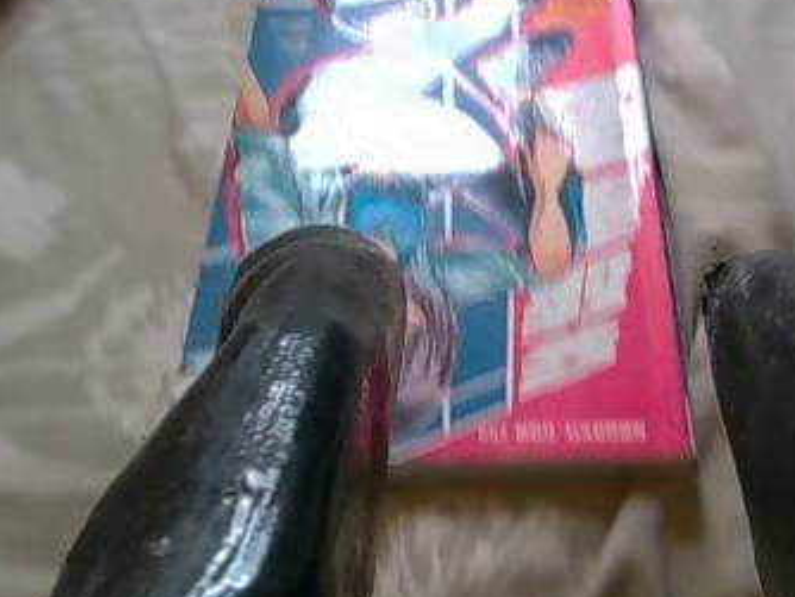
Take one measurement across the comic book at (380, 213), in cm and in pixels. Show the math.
Actual size ≈ 12.8 cm
Edge pixels: (216, 204), (662, 230)
Size in the image = √((662 - 216)² + (230 - 204)²) = 447 px
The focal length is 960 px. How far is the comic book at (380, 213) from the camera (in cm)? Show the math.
Depth = focal length × actual size / size in the image = 960 × 12.8 / 447 = 27.5 cm
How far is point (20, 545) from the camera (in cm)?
22.6
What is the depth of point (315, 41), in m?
0.314
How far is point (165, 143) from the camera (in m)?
0.291
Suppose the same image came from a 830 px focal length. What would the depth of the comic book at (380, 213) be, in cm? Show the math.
Depth = focal length × actual size / size in the image = 830 × 12.8 / 447 = 23.8 cm
